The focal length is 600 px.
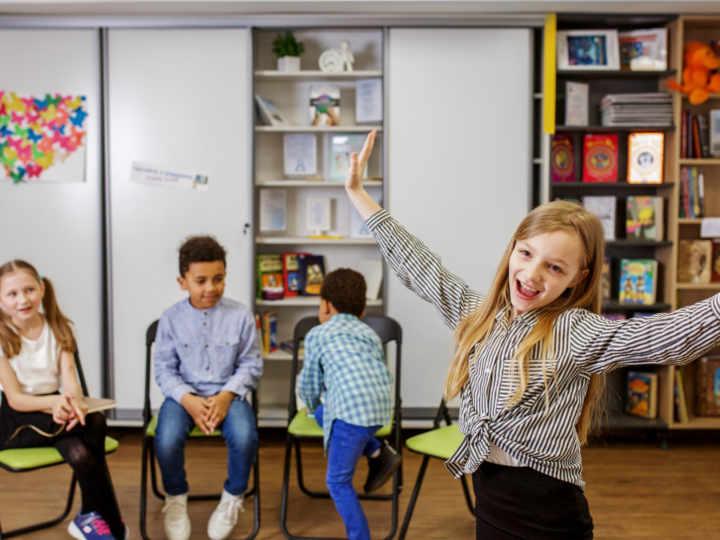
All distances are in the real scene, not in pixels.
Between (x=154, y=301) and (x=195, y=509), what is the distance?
121 cm

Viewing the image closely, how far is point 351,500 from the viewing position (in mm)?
2055

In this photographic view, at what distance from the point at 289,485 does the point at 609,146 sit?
2494 mm

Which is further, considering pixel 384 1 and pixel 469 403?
pixel 384 1

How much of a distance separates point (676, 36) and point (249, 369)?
2803 mm

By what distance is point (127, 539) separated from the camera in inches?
89.1

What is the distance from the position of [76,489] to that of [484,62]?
289 centimetres

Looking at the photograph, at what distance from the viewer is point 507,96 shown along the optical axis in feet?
10.5

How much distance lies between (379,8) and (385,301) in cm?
155

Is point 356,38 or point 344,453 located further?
point 356,38

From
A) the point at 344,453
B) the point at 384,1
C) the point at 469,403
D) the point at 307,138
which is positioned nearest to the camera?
the point at 469,403

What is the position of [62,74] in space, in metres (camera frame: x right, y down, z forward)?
(-1.61, -1.06, 3.25)

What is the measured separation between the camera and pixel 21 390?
7.40ft

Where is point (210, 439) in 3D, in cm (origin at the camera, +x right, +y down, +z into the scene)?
(-67, 77, 273)

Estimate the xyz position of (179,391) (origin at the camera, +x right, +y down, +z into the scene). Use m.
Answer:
(-0.71, 0.47, 2.36)

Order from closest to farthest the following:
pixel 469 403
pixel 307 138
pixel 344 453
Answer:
pixel 469 403, pixel 344 453, pixel 307 138

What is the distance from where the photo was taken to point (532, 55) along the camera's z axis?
317 centimetres

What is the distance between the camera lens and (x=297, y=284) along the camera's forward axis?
3.53m

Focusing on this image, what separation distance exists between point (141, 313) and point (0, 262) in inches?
32.1

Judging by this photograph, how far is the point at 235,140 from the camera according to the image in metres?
3.27

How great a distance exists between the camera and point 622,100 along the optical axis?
320 cm

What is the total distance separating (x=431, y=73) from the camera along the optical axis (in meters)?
3.21

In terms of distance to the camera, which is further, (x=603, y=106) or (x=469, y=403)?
(x=603, y=106)
